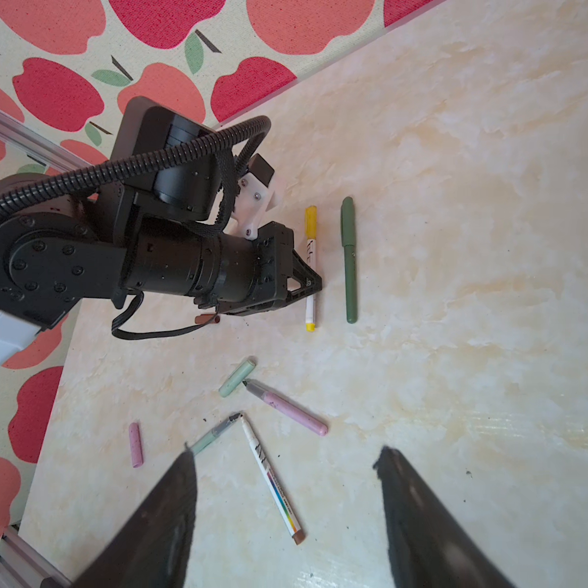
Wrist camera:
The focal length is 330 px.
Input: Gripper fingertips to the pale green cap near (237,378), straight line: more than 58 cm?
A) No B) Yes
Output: A) No
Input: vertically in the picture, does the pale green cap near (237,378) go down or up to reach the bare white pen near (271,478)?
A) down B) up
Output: A) down
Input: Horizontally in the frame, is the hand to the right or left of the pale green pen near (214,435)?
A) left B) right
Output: B) right
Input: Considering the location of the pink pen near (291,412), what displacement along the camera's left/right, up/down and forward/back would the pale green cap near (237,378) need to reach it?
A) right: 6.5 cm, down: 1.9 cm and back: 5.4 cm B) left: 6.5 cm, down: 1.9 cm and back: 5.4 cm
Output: A) right: 6.5 cm, down: 1.9 cm and back: 5.4 cm
